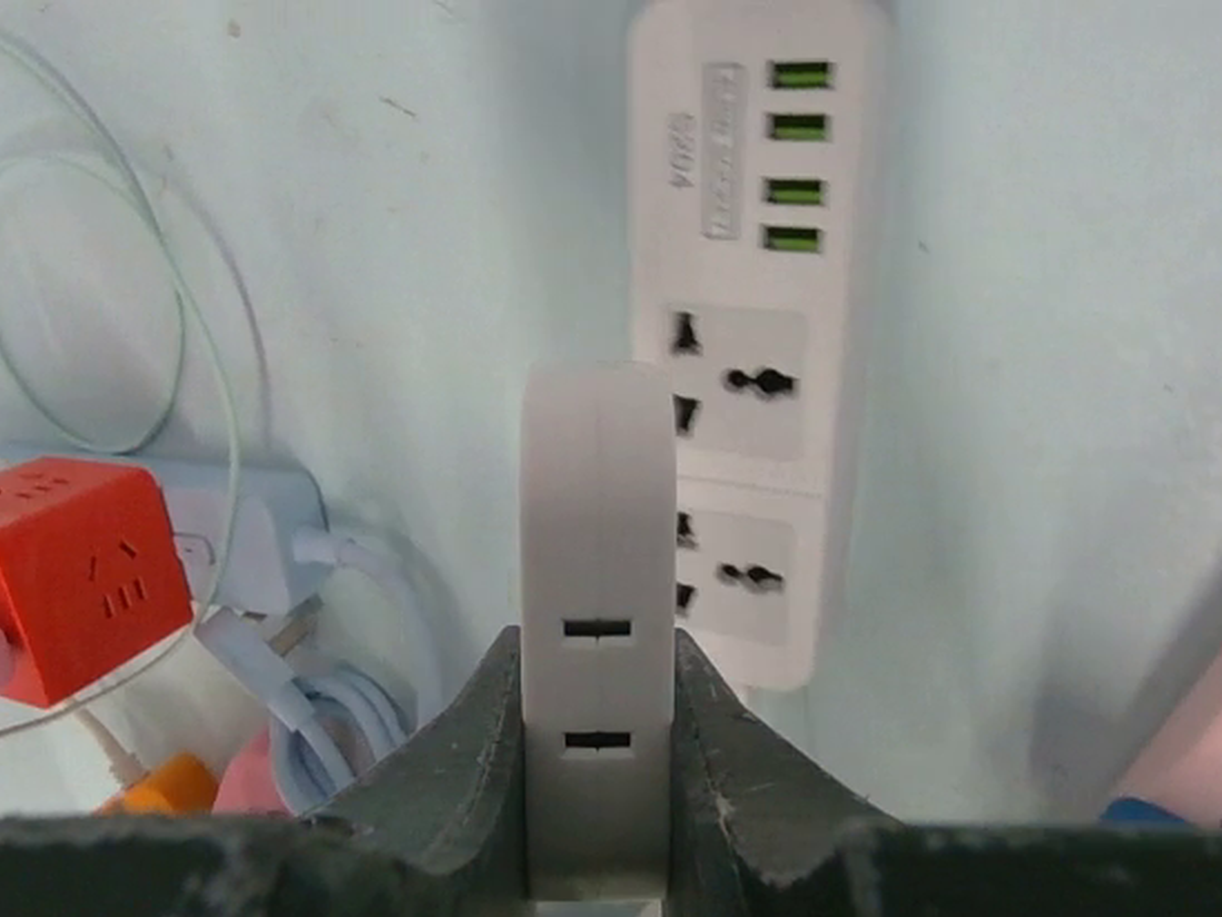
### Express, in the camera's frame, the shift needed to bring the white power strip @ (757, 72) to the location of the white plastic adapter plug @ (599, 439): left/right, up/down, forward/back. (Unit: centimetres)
3cm left / 8cm down / 9cm back

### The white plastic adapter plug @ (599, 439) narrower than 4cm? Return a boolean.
True

